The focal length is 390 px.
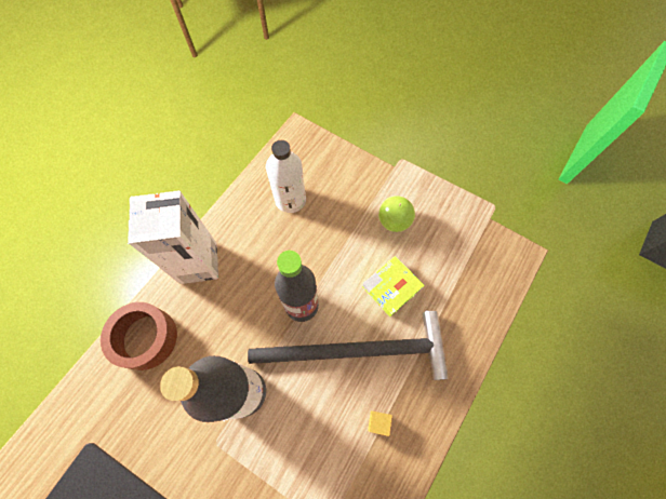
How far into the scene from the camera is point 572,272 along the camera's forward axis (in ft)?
5.196

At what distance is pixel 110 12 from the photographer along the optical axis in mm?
2110

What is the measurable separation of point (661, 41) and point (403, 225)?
2.297m

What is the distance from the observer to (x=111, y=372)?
656mm

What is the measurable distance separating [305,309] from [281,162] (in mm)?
238

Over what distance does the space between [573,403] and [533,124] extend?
1.214m

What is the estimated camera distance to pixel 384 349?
2.124ft

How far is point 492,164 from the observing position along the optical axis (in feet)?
5.797

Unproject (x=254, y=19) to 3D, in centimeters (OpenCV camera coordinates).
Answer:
(-41.9, -122.8, 209.2)

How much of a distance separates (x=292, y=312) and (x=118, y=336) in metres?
0.301

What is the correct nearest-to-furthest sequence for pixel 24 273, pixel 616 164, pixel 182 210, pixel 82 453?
pixel 182 210
pixel 82 453
pixel 24 273
pixel 616 164

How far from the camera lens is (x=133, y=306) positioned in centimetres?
64.9

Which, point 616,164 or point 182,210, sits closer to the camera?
point 182,210

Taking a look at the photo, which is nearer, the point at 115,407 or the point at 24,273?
the point at 115,407

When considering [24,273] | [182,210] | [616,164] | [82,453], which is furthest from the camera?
[616,164]

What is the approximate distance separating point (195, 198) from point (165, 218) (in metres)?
1.225

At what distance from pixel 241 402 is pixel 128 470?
0.907 ft

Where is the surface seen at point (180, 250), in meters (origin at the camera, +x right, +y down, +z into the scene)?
(-0.224, 0.001, 0.574)

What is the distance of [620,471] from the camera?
1.330 metres

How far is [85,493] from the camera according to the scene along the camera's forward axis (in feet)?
1.911

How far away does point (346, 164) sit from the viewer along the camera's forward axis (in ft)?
2.649

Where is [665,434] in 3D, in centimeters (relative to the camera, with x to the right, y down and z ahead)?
(114.2, 63.7, 137.2)
